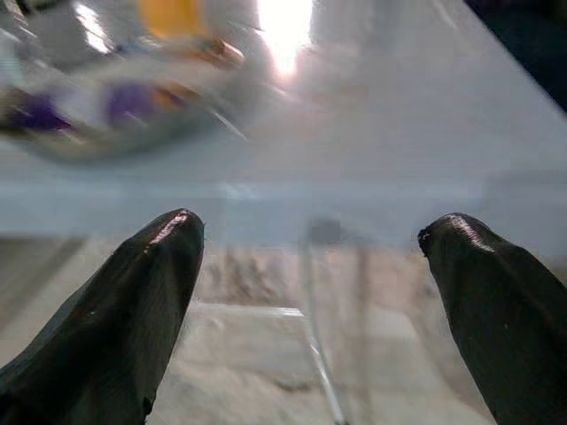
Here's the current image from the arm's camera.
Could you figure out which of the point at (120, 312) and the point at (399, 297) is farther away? The point at (399, 297)
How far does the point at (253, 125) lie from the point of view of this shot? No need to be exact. 24 cm
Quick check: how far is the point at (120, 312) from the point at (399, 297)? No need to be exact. 96 cm
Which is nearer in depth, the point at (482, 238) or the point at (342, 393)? The point at (482, 238)
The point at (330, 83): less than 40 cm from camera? Yes
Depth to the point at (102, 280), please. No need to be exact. 7 cm
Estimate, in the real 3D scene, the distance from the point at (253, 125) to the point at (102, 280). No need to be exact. 19 cm
